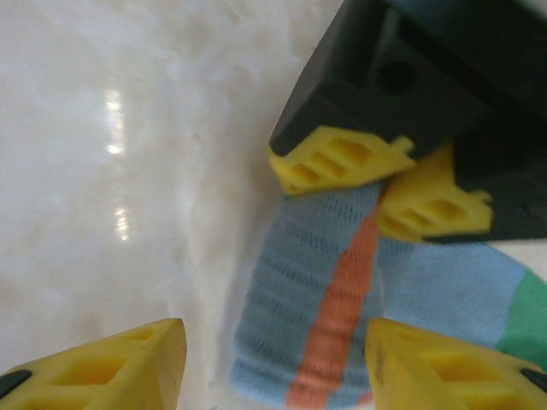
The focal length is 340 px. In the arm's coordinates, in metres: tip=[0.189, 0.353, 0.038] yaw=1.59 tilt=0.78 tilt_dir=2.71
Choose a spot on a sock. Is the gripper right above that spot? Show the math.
Sock: at (326, 277)
Where the gripper would land: (273, 335)
Gap right in the picture ≈ 0.011 m
Gap up in the picture ≈ 0.016 m
Picture right, in the arm's axes = (cos(yaw), sin(yaw)) = (cos(1.59), sin(1.59)) = (-0.019, 1.000)
Picture up, in the arm's axes = (-sin(yaw), cos(yaw)) = (-1.000, -0.019)
Move = gap right × picture right + gap up × picture up = 0.011 × (-0.019, 1.000) + 0.016 × (-1.000, -0.019) = (-0.016, 0.011) m
Goal = tip + move = (0.189, 0.353) + (-0.016, 0.011) = (0.173, 0.364) m
Distance to move = √((-0.016)² + 0.011²) = 0.019 m
Lined up (within 0.02 m)? 0.019 < 0.02, so yes
